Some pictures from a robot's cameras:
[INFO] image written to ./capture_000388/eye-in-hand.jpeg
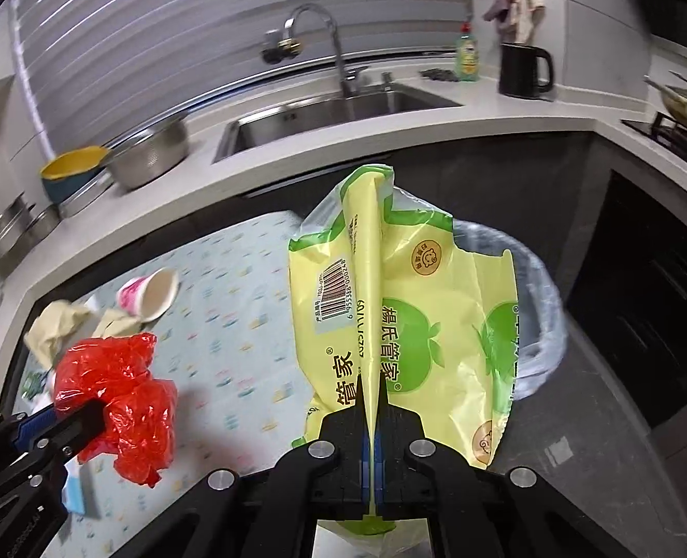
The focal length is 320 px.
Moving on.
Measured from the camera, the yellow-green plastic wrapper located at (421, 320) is 13.8 centimeters away.
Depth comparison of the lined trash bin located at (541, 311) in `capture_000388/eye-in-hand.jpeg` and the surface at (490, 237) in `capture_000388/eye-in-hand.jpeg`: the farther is the surface at (490, 237) in `capture_000388/eye-in-hand.jpeg`.
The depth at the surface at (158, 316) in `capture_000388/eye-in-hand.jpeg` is 38.8 centimeters.
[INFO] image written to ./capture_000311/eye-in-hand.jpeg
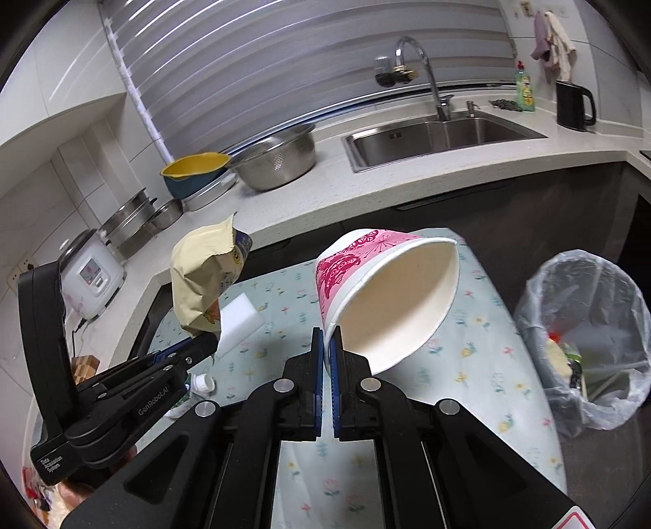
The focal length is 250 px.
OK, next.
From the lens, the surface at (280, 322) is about 38.0 centimeters away.
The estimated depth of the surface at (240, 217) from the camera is 57.6 centimeters.
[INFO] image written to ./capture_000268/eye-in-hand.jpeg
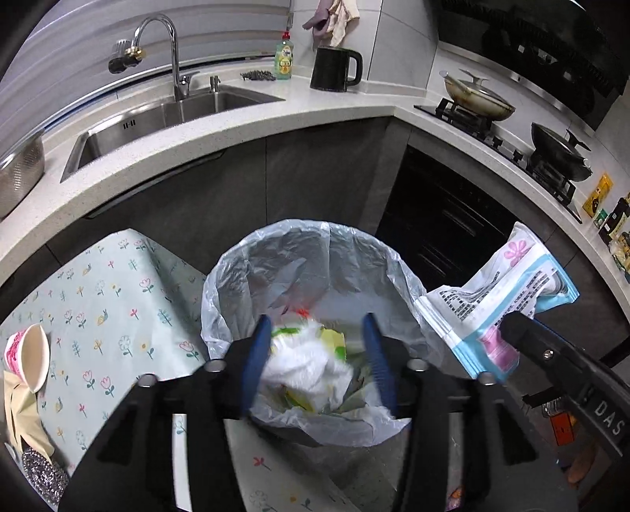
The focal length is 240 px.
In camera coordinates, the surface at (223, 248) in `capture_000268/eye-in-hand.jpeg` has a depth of 59.6 centimeters.
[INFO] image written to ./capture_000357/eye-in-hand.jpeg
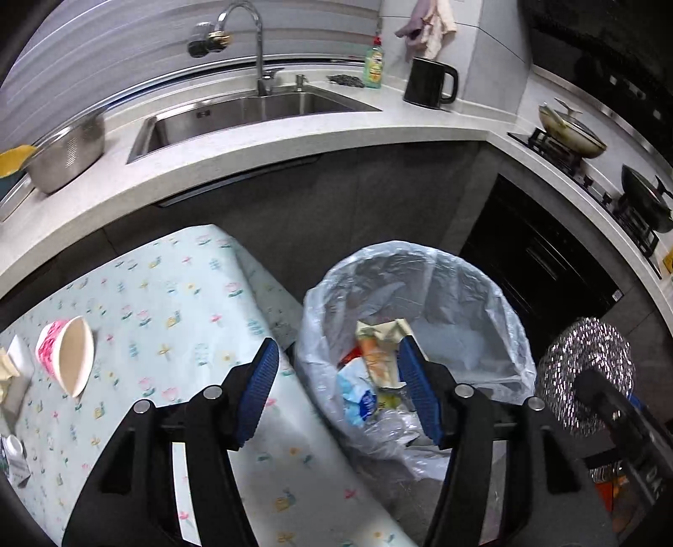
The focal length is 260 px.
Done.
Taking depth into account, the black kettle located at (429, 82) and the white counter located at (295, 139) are 56.0 centimeters apart.
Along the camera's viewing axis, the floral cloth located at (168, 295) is 24.0 centimeters out.
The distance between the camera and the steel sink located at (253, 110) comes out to 68.0 centimeters.
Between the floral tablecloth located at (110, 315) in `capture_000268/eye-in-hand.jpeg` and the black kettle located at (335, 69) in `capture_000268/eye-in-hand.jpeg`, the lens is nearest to the floral tablecloth.
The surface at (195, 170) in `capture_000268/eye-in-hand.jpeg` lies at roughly 40.1 centimeters from the camera.
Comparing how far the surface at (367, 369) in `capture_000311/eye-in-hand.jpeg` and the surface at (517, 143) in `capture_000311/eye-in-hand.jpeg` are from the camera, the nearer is the surface at (367, 369) in `capture_000311/eye-in-hand.jpeg`.
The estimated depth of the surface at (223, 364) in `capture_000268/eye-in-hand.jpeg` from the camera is 7.6 centimeters.
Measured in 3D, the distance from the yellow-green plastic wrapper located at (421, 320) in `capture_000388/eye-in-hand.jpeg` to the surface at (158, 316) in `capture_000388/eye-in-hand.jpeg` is 38.5 centimeters.
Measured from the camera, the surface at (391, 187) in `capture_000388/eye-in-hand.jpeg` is 14.4 centimeters away.
